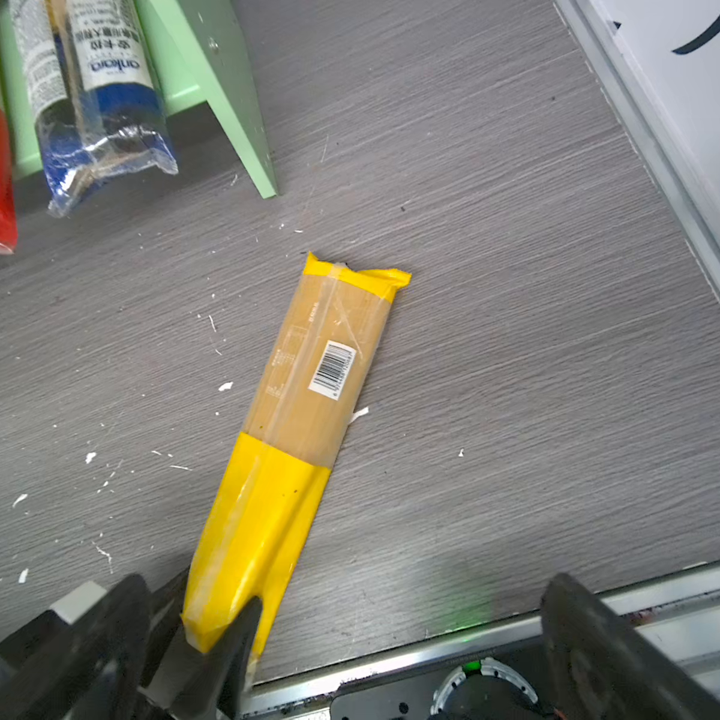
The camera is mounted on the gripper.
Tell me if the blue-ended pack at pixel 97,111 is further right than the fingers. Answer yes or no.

no

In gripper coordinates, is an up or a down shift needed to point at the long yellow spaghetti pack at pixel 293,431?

The gripper should go down.

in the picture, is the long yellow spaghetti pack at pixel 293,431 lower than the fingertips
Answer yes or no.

No.

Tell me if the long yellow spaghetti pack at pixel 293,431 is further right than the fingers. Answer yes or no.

no

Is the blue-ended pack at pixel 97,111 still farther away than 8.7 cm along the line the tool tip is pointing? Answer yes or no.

yes

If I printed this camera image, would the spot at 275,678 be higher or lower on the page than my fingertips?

The spot at 275,678 is lower in the camera image.

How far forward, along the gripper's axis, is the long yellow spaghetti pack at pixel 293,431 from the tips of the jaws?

It's 183 mm.

